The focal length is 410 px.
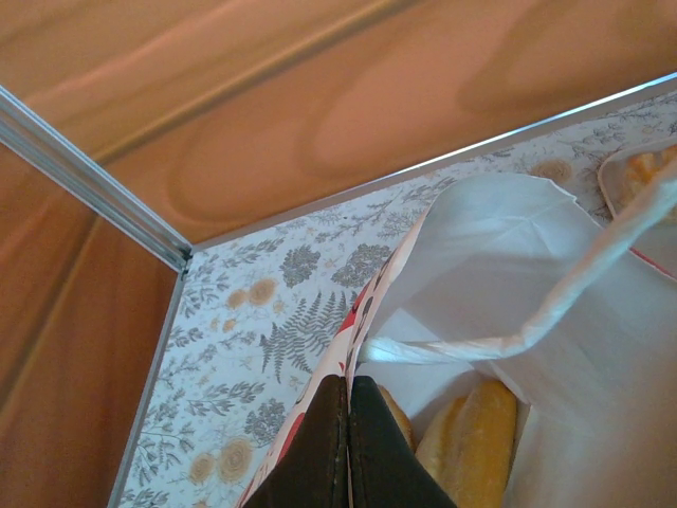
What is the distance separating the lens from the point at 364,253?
0.483 metres

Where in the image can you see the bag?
[497, 265]

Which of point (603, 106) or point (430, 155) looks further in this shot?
point (430, 155)

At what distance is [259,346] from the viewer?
47.4 cm

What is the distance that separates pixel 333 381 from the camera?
3.38 inches

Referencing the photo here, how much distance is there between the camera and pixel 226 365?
1.575ft

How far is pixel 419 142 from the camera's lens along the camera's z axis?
1.744ft

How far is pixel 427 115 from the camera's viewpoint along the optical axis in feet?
1.649

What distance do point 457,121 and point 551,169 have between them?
0.132 m

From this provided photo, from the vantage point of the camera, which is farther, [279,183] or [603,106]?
[279,183]

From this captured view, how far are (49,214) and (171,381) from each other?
270 millimetres

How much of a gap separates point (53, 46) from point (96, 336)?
0.350 meters

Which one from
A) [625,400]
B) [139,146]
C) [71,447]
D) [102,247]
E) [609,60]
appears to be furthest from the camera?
[102,247]

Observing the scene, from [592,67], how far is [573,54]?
1.16 inches

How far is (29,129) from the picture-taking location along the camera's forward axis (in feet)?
1.662

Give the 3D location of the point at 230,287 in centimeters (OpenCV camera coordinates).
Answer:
(-14.8, 4.7, 56.0)

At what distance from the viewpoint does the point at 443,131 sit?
518 mm

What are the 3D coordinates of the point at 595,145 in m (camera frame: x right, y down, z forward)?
(0.264, -0.111, 0.421)
